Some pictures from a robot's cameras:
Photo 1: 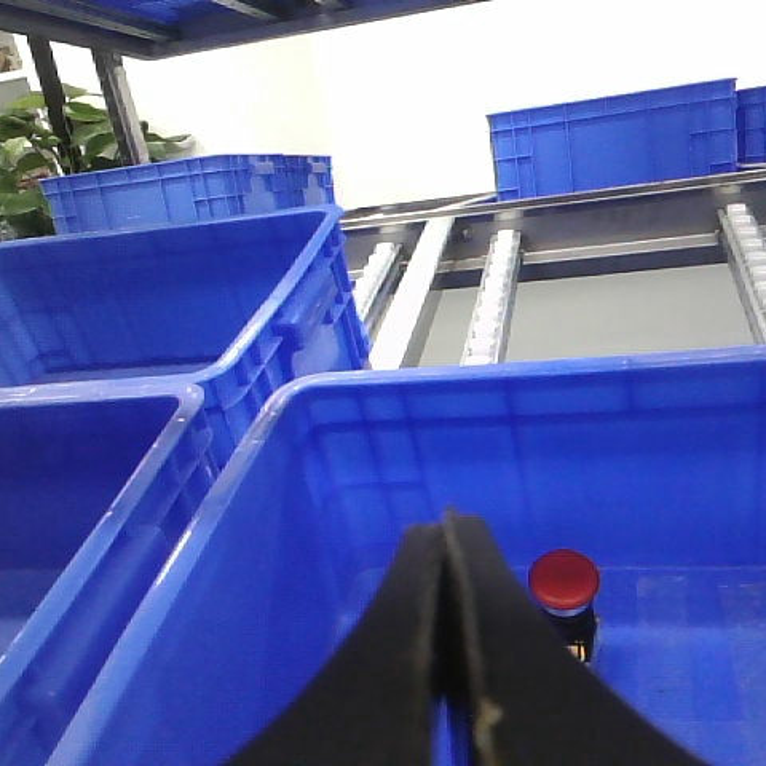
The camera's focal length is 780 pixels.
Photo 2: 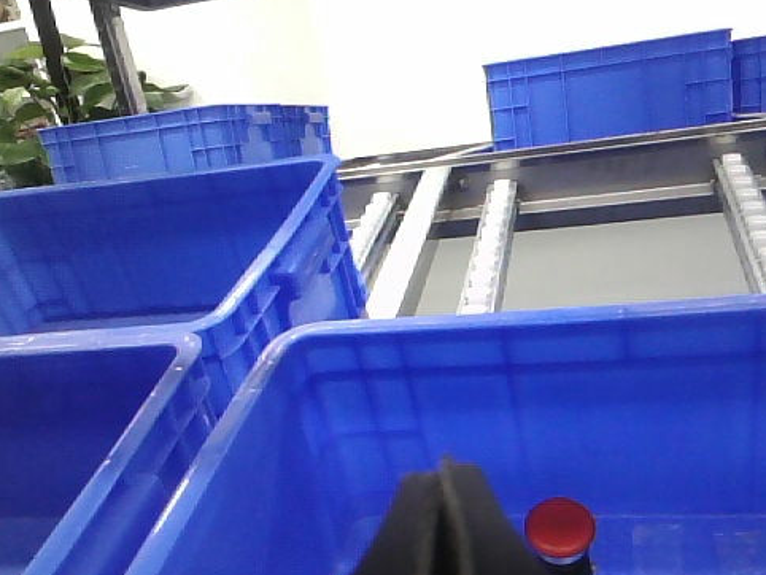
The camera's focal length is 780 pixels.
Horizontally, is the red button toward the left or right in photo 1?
right
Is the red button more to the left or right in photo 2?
right
